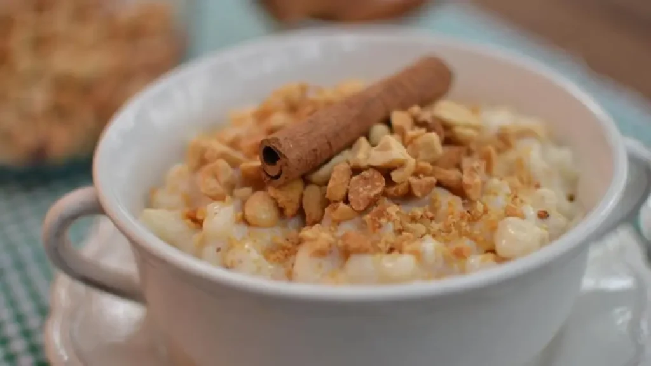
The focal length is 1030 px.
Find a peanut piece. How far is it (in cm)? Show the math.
Position in the image: (456, 114)
Edge pixels: (433, 107), (480, 123)
Size in pixels = sqrt((480 - 433)^2 + (123 - 107)^2) = 50 px
True size ≈ 1.2 cm
Distance from the camera = focal length * true size / size in pixels = 1030 * 1.2 / 50 = 24.7 cm
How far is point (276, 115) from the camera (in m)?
0.260
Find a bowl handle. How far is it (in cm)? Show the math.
Position in the image: (72, 256)
Edge pixels: (55, 203), (138, 302)
Size in pixels = sqrt((138 - 55)^2 + (302 - 203)^2) = 129 px
True size ≈ 2.9 cm
Distance from the camera = focal length * true size / size in pixels = 1030 * 2.9 / 129 = 23.2 cm
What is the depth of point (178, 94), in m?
0.276
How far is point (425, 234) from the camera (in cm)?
22.5
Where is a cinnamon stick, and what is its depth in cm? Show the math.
Position in the image: (349, 120)
Edge pixels: (262, 169), (447, 67)
Size in pixels = sqrt((447 - 262)^2 + (169 - 67)^2) = 211 px
True size ≈ 5.1 cm
Distance from the camera = focal length * true size / size in pixels = 1030 * 5.1 / 211 = 24.9 cm
